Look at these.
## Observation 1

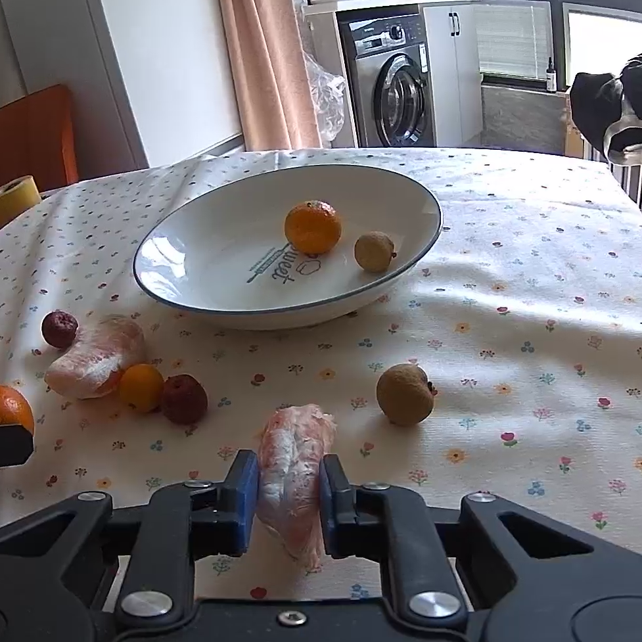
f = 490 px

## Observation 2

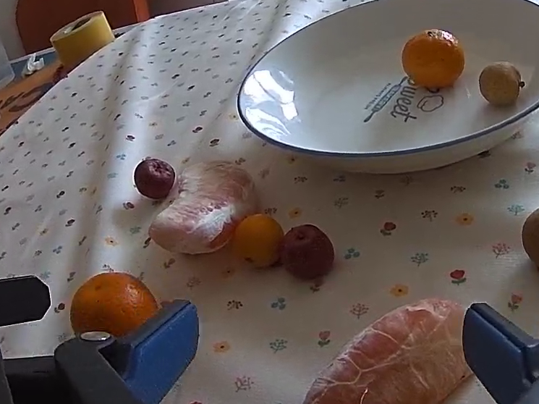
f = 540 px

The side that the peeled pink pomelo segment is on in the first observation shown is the left.
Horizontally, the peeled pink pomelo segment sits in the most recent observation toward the right.
